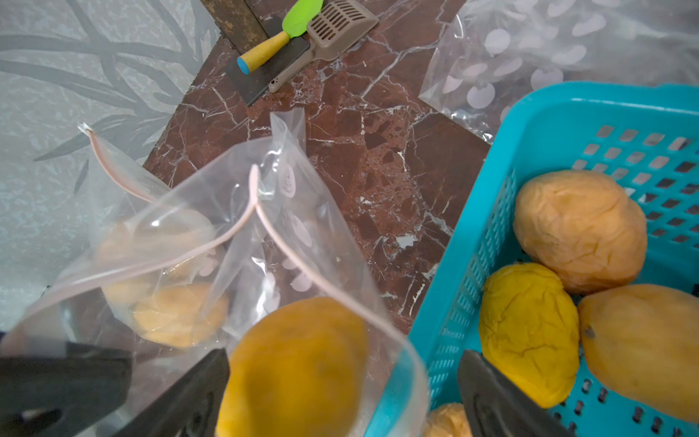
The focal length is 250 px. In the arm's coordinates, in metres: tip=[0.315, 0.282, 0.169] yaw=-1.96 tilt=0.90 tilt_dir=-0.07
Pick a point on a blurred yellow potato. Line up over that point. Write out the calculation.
Blurred yellow potato: pixel (299, 370)
Going straight down, the gripper lands at: (404, 340)
Error right in the picture ≈ -0.020 m
Error up in the picture ≈ -0.004 m
Picture right, in the arm's axes = (cos(yaw), sin(yaw)) = (cos(-1.96), sin(-1.96)) = (-0.379, -0.925)
Picture up, in the arm's axes = (-sin(yaw), cos(yaw)) = (0.925, -0.379)
Move = error right * picture right + error up * picture up = -0.020 * (-0.379, -0.925) + (-0.004) * (0.925, -0.379) = (0.004, 0.020) m
Goal = tip + move = (0.315, 0.282) + (0.004, 0.020) = (0.319, 0.302) m
Distance to move = sqrt(0.004^2 + 0.020^2) = 0.02040 m
Lined up to begin with (within 0.02 m)? 0.02040 >= 0.02, so no
